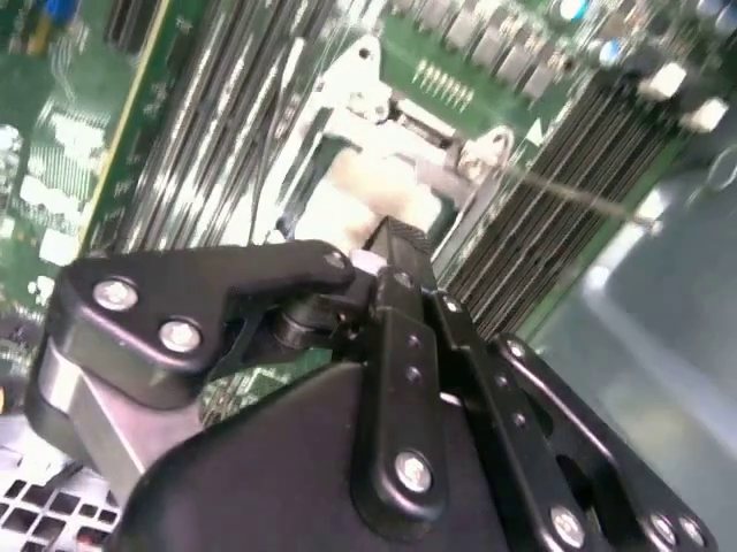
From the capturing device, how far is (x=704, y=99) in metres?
0.15

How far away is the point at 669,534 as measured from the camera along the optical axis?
0.08 metres

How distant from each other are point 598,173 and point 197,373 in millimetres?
161

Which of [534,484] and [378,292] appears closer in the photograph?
[534,484]

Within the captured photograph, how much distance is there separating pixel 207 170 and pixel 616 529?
15.5 cm

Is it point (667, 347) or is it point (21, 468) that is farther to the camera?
point (21, 468)

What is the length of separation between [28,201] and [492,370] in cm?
17.2

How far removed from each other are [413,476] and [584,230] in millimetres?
149

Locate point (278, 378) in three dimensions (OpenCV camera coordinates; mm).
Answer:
(-40, 48, 206)

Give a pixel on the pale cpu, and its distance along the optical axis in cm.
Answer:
(366, 185), 16.3 cm

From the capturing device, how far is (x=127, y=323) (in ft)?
0.22

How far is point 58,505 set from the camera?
230 millimetres

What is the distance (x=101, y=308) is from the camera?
6.7cm

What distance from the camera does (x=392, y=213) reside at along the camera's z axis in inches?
6.58

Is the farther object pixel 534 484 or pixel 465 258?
pixel 465 258

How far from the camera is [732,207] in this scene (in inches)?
5.88

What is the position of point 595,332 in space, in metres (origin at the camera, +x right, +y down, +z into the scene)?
(0.088, 0.023, 0.174)

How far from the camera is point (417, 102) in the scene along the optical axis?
0.16 m
